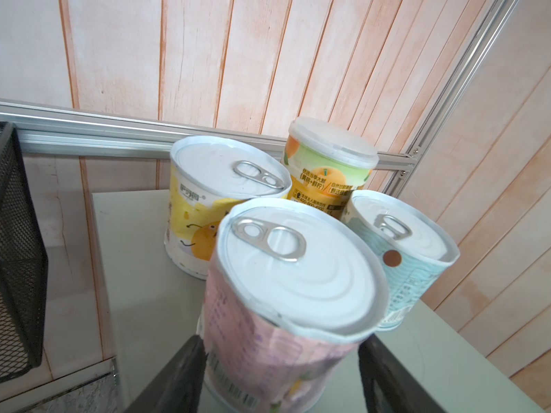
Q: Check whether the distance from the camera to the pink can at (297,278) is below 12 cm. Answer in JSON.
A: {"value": true}
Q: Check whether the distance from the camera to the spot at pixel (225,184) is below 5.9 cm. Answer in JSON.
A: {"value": false}
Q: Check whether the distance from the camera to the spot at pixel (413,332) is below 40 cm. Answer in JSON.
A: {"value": true}
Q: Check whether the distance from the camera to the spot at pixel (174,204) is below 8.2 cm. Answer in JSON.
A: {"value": false}
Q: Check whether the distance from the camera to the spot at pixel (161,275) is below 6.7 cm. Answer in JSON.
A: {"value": false}
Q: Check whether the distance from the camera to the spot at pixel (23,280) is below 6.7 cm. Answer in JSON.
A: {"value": false}
